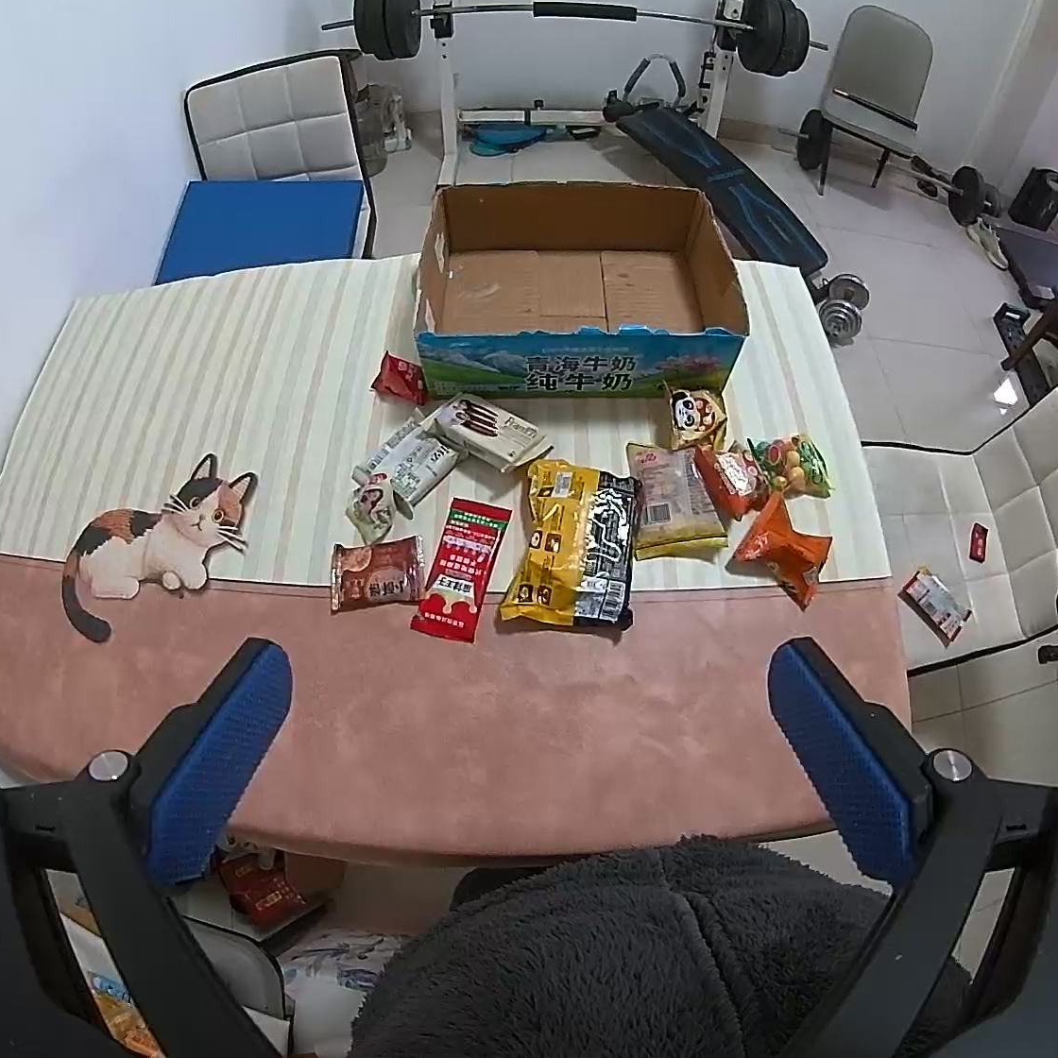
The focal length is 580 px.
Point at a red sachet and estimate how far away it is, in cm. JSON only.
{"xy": [459, 572], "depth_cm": 47.0}
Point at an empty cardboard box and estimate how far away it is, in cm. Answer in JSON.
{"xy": [582, 303], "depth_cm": 59.5}
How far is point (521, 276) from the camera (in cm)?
61.2
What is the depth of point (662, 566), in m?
0.472
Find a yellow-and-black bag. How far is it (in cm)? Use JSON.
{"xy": [572, 554], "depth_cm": 46.0}
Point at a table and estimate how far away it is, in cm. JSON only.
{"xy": [431, 738], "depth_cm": 40.7}
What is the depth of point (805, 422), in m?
0.539
